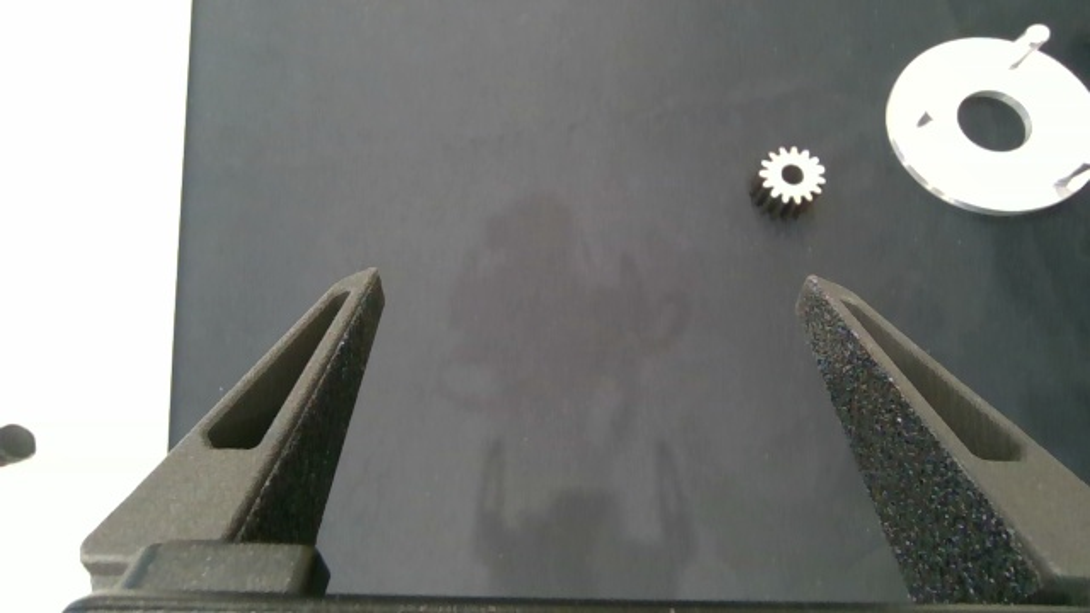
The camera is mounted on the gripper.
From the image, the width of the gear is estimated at 3.9cm.
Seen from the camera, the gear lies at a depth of 37.4cm.
